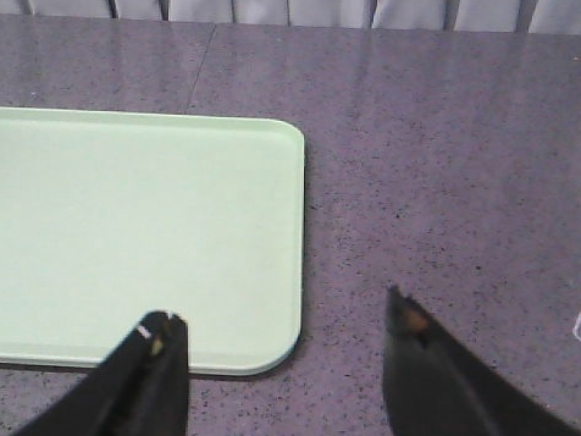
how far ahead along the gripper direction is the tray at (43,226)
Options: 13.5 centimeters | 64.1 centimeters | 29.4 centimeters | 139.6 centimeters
29.4 centimeters
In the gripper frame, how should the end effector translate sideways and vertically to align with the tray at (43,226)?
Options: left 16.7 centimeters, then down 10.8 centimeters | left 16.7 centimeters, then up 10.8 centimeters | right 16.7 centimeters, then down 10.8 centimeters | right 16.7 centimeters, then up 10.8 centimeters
left 16.7 centimeters, then down 10.8 centimeters
